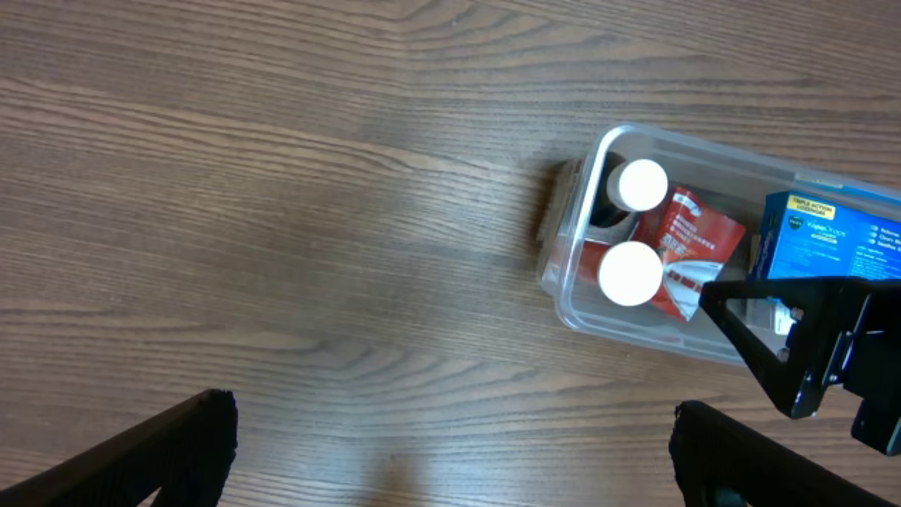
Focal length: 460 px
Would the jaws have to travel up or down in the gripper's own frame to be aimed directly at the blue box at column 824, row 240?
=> down
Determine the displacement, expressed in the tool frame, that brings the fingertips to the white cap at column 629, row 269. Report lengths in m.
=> right by 0.094 metres; down by 0.041 metres; forward by 0.143 metres
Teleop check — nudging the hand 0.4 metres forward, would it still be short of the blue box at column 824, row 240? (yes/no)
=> no
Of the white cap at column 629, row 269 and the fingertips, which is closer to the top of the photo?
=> the white cap at column 629, row 269
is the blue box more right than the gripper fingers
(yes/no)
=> yes
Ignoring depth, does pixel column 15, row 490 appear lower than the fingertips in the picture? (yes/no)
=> yes
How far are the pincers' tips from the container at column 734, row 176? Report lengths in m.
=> 0.324 metres
